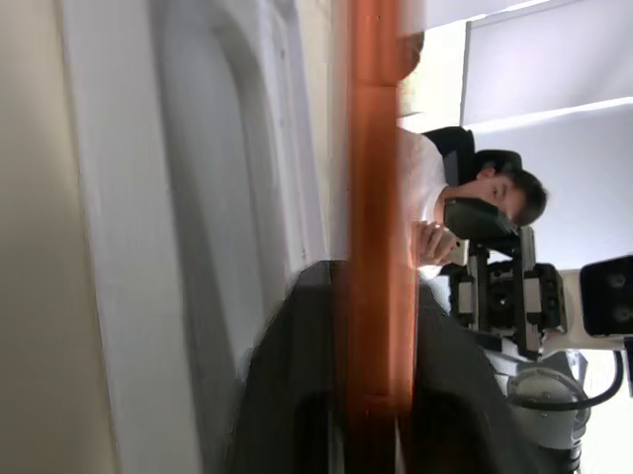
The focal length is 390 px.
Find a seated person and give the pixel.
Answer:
(497, 188)

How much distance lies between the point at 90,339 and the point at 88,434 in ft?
0.068

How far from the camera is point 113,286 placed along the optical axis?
0.289 feet

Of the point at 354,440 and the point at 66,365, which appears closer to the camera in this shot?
the point at 354,440

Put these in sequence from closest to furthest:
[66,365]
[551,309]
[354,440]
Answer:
1. [354,440]
2. [66,365]
3. [551,309]

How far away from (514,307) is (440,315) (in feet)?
0.587

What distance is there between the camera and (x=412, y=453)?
0.061m

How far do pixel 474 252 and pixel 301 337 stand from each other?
20.2cm

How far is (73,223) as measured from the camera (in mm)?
84

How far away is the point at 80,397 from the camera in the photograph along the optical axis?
84 mm

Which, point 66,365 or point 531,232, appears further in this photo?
point 531,232

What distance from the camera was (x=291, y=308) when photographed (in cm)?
7.2

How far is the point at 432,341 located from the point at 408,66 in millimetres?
45

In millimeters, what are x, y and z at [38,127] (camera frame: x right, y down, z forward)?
(-58, -23, 80)

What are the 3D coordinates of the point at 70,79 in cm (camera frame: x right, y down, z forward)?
(-5.5, -3.6, 8.6)

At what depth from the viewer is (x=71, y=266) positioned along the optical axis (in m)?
0.083

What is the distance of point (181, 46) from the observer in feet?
0.398

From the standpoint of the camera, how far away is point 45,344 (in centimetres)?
7.9
